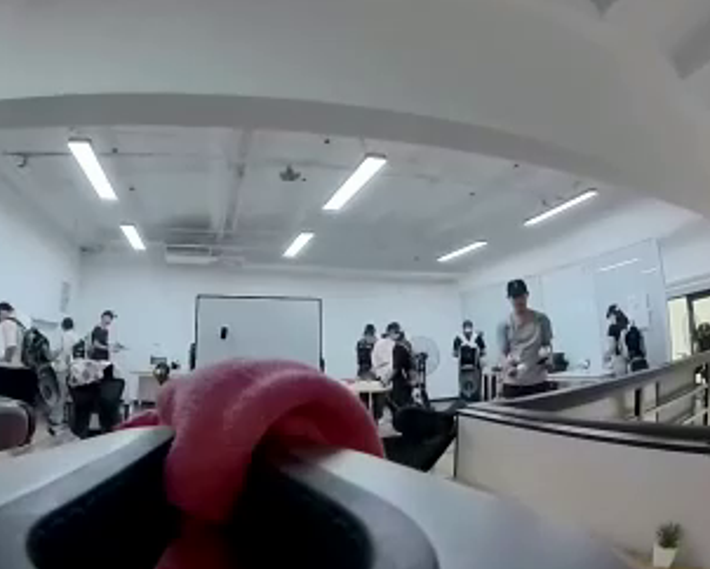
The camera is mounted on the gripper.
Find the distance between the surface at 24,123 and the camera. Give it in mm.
930
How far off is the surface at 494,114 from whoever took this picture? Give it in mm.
1651
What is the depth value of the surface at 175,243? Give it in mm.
4707
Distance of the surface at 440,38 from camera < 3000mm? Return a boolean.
true
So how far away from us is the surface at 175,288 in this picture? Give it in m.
4.937
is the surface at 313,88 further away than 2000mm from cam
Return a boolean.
false
